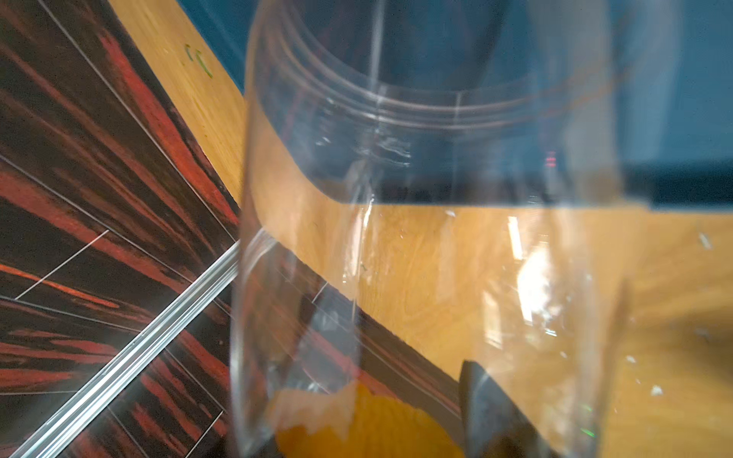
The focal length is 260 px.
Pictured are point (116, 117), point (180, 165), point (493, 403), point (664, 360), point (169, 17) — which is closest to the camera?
point (493, 403)

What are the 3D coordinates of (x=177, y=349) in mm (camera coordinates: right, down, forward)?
(-401, 222, 518)

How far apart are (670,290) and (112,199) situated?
1.748ft

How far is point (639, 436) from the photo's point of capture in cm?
21.3

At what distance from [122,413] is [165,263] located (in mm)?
281

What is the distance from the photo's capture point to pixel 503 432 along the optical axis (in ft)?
0.209

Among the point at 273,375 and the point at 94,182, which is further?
the point at 94,182

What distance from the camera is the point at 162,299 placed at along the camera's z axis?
48.0 cm

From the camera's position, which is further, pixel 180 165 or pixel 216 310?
pixel 216 310

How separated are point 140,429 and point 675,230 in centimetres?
74.1

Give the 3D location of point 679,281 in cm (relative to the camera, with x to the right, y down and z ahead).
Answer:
(12.4, 1.9, 10.5)

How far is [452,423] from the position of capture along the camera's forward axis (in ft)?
0.271

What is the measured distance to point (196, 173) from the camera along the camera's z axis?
0.412 metres

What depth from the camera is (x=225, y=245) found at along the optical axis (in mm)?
547

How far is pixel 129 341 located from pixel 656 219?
690mm

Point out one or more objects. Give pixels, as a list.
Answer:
- clear jar (396,237)
- orange cookie (376,432)

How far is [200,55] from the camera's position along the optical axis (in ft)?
0.616

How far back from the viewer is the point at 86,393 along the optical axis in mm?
435
